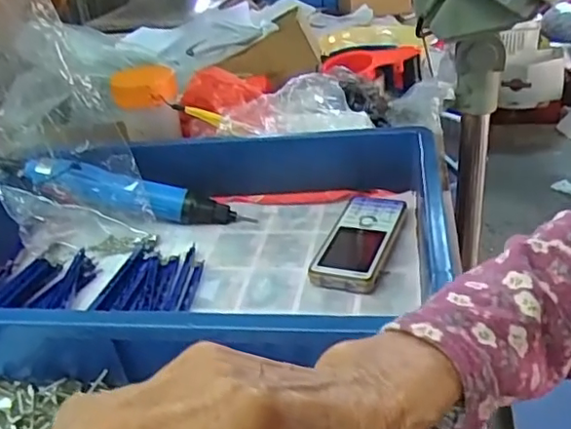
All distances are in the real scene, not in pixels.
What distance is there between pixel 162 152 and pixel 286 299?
242 millimetres

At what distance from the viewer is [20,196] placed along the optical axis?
23.12 inches

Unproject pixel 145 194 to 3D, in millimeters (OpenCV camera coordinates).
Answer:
(-141, -20, 594)

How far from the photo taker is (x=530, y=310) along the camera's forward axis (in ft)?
0.831

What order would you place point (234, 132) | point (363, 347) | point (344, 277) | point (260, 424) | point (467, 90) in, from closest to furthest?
1. point (260, 424)
2. point (363, 347)
3. point (344, 277)
4. point (234, 132)
5. point (467, 90)

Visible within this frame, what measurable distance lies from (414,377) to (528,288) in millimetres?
77

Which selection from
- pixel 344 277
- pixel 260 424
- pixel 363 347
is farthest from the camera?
pixel 344 277

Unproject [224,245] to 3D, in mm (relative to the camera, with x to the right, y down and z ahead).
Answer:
(-59, 30, 569)

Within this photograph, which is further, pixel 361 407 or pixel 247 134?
pixel 247 134

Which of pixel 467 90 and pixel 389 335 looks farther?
pixel 467 90

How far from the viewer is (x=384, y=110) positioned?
0.833 meters

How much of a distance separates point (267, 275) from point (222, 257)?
5.5 cm

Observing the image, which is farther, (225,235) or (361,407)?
(225,235)

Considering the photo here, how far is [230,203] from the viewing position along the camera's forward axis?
623 millimetres

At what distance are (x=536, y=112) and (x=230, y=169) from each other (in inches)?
94.64

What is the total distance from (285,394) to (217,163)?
469mm

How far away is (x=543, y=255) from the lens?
282 millimetres

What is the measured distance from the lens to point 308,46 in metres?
0.887

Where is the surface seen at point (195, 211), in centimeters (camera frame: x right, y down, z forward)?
(-9.2, -0.3, 59.9)

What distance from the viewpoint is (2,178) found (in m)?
0.596

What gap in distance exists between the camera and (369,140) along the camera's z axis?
58.8 centimetres

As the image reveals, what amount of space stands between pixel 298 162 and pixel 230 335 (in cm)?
29.9

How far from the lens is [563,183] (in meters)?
2.094
